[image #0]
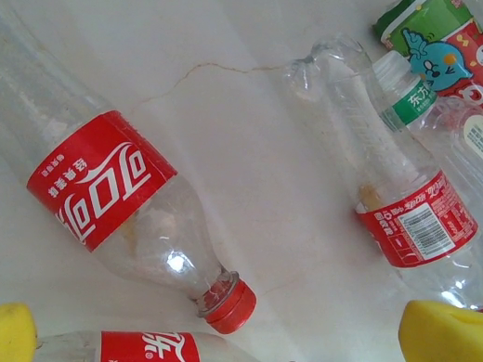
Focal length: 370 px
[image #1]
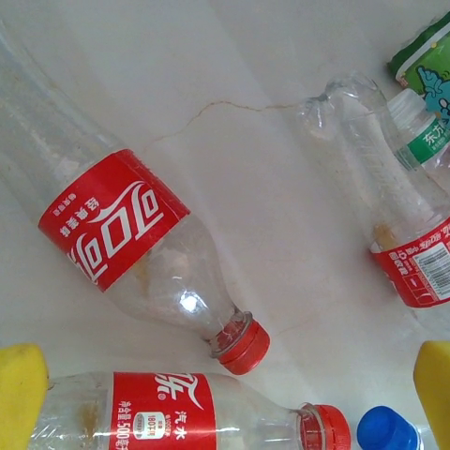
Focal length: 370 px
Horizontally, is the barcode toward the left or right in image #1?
right
